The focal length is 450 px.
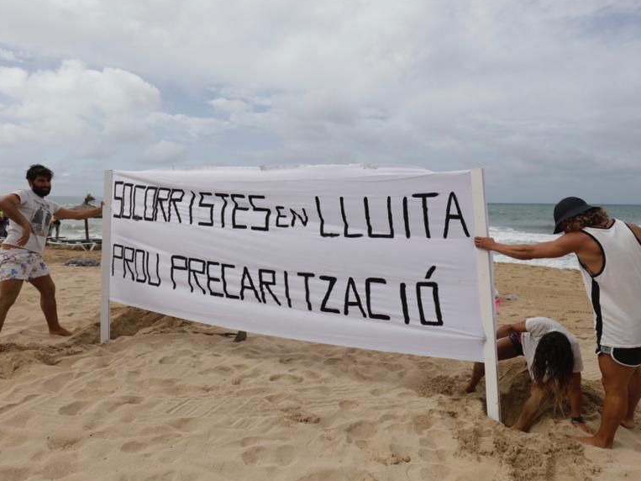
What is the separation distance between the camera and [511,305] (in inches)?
324

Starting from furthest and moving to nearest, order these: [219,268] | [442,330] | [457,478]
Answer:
[219,268] → [442,330] → [457,478]

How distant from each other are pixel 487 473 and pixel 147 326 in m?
4.22

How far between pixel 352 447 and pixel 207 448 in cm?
88

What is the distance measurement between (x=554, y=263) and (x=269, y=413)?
14.0m

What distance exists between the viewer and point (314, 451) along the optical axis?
9.06 feet

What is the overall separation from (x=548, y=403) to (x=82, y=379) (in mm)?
3593

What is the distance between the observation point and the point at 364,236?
3562 mm

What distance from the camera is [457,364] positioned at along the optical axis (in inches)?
171

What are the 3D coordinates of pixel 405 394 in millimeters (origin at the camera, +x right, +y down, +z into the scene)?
(674, 1217, 3581)

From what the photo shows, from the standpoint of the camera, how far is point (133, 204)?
4881 millimetres

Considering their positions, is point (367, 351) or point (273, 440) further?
point (367, 351)

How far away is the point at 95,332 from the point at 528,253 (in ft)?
15.0

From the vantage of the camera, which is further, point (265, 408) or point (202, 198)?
point (202, 198)

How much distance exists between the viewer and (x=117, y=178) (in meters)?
4.99

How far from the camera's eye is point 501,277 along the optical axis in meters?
11.8

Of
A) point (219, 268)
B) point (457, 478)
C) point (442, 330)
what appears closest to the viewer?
point (457, 478)

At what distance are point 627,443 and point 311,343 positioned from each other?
300cm

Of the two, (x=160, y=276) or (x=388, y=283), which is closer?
(x=388, y=283)

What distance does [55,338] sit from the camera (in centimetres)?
494

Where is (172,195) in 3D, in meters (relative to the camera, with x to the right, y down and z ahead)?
(-1.50, -0.46, 4.64)

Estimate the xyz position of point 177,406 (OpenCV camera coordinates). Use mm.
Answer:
(-1021, 1190, 3324)

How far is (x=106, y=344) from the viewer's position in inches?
188
